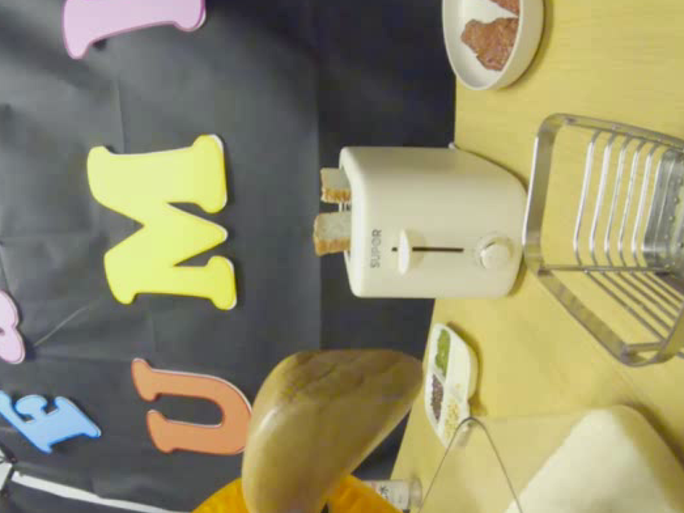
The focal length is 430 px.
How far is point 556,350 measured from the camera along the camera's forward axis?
1.073 feet

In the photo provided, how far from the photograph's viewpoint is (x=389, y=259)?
359 mm

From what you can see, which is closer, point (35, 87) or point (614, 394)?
point (614, 394)

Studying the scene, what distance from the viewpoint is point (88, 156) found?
679 mm

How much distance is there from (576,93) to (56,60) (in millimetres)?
836

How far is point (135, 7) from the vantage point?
546mm

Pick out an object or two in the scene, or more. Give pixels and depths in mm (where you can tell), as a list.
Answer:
- wooden spoon (330, 420): 77 mm
- metal chopstick holder (670, 237)
- plate (492, 11): 360 mm
- white toaster (434, 224): 340 mm
- rice box (604, 512)

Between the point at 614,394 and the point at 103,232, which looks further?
the point at 103,232

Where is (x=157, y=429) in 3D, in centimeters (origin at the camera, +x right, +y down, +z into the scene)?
(-45.3, 49.0, 89.7)

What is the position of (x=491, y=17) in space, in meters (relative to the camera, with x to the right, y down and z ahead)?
(0.173, -0.297, 0.370)

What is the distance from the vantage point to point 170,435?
90.0cm

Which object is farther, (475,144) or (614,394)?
(475,144)

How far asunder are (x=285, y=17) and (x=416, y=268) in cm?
52.1

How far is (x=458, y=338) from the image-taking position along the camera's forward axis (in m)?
0.551

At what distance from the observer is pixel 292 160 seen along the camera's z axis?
2.201 ft

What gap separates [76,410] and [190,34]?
1.051m

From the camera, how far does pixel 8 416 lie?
0.902 metres

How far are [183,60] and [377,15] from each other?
328mm
